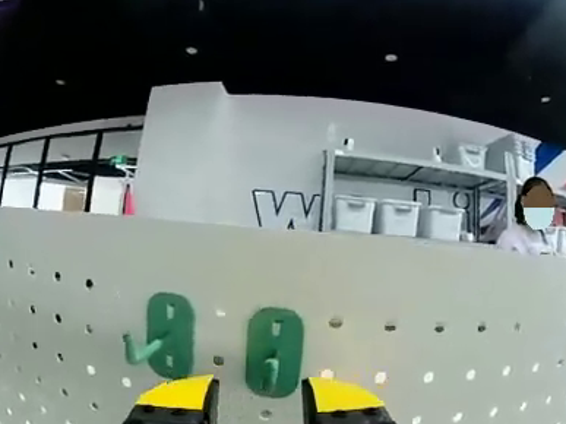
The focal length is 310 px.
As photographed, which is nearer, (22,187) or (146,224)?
(146,224)

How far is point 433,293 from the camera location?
0.126 meters

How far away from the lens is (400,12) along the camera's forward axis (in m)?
1.711

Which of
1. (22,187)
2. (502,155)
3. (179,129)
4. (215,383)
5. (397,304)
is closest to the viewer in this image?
(215,383)

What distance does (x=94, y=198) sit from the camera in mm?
3282

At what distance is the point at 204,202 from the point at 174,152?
0.540 meters

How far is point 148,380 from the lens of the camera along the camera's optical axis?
0.129 meters

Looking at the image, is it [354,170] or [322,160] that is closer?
[354,170]

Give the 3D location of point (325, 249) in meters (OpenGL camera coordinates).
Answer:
(0.018, -0.016, -0.132)

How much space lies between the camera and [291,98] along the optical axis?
2776mm

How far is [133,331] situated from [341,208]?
1.938m

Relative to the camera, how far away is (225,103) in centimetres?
279.3

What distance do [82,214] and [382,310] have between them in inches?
6.24

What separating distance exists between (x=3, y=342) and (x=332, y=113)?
2.860 m

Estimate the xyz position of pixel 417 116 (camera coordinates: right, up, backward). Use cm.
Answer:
(130.2, 93.1, -269.2)

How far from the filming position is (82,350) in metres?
0.133

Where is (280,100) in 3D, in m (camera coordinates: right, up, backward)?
(-0.014, 1.052, -2.779)

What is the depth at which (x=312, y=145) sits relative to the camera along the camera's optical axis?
106.17 inches

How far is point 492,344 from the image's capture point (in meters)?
0.121

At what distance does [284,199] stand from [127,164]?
6.501 feet

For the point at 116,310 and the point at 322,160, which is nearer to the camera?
the point at 116,310

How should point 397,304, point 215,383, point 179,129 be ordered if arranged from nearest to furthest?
point 215,383 < point 397,304 < point 179,129

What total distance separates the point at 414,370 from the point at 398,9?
2267 mm
